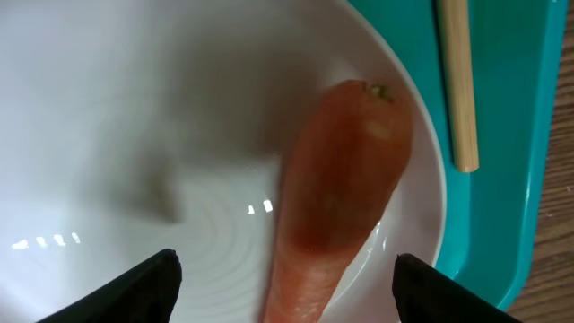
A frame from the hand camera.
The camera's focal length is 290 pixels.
Which one's closer to my fingers, the plate near x=160, y=91 or the teal tray near x=517, y=26?
Answer:
The plate
